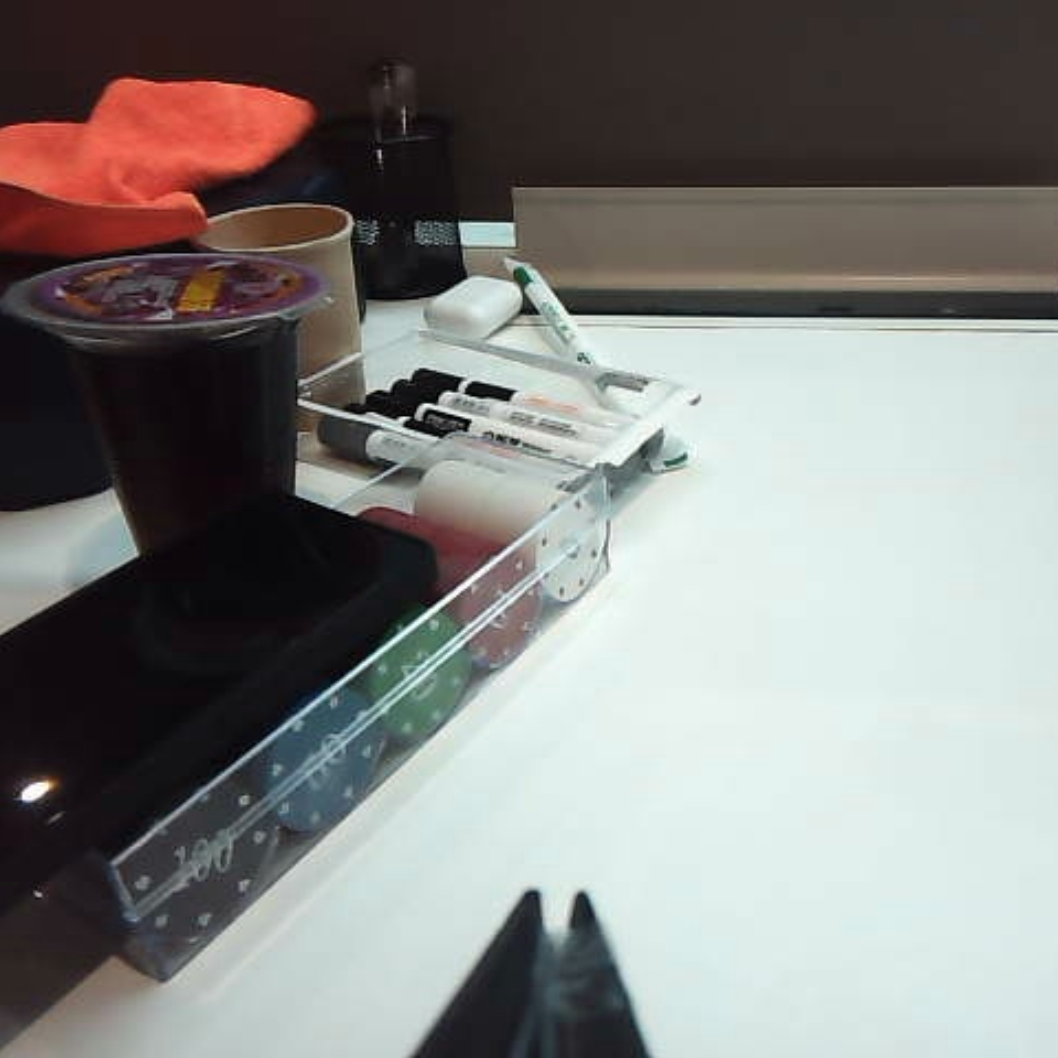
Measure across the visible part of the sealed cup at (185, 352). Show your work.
True size ≈ 9.1 cm
Edge pixels: (147, 257), (244, 498)
Size in the image = √((244 - 147)² + (498 - 257)²) = 260 px
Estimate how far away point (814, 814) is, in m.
0.275
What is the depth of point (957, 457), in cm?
44.7
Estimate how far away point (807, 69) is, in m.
0.638
